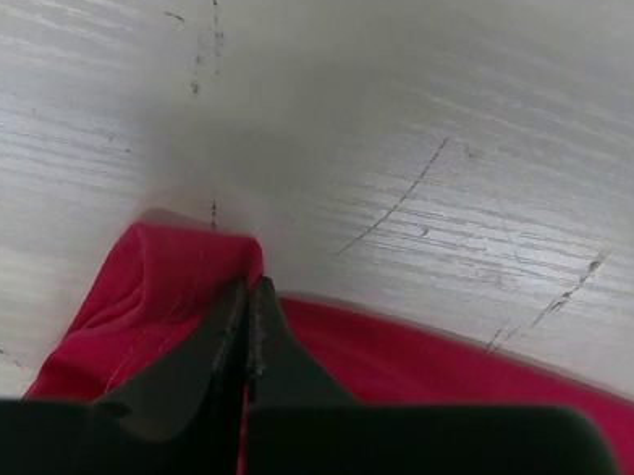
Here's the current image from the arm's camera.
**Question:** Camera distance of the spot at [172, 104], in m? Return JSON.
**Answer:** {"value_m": 0.125}

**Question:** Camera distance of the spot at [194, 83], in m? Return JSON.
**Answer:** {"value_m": 0.123}

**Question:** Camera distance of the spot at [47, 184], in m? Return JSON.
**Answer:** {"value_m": 0.131}

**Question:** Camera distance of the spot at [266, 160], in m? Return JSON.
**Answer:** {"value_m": 0.134}

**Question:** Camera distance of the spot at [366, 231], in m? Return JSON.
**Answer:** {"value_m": 0.146}

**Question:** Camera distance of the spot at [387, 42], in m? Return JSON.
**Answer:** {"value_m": 0.124}

